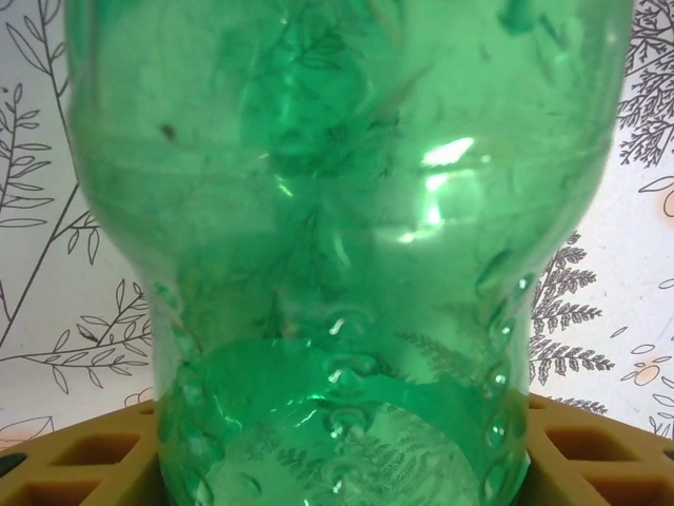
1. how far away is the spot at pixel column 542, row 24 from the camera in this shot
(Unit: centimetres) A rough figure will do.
8 centimetres
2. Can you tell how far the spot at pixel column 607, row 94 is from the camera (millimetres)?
91 millimetres
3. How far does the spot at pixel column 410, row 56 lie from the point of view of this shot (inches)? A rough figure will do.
3 inches
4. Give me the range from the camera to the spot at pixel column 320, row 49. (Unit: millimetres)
79 millimetres
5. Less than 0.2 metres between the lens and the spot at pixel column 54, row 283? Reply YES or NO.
YES
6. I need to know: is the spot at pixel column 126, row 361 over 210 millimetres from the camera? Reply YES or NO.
NO
